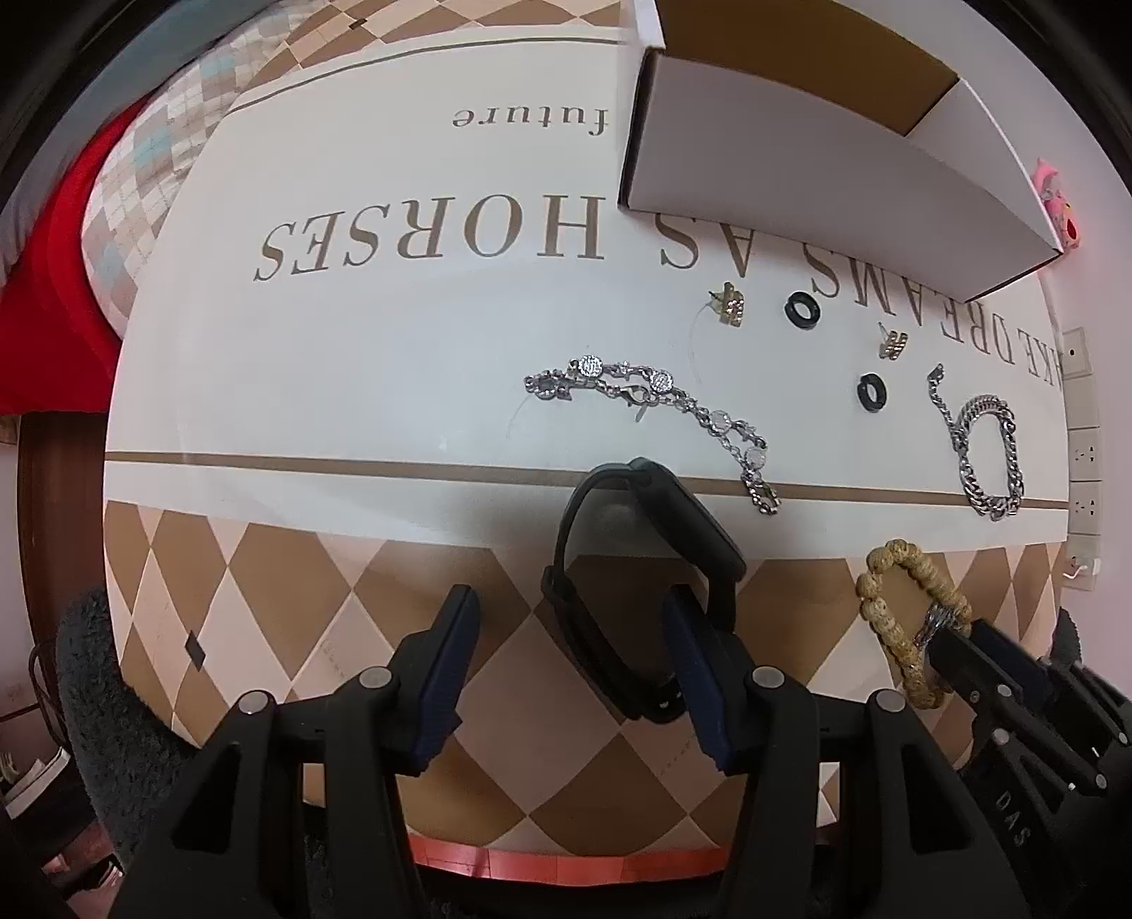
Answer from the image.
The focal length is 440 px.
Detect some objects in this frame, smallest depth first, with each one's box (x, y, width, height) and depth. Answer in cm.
1. black smart band: [542, 457, 204, 267], 10.0 cm
2. beige beaded bracelet: [856, 539, 117, 169], 12.7 cm
3. black ring: [857, 373, 30, 40], 12.9 cm
4. silver charm bracelet: [524, 355, 256, 160], 13.0 cm
5. gold earring: [709, 281, 36, 46], 13.1 cm
6. gold earring: [878, 323, 30, 38], 13.1 cm

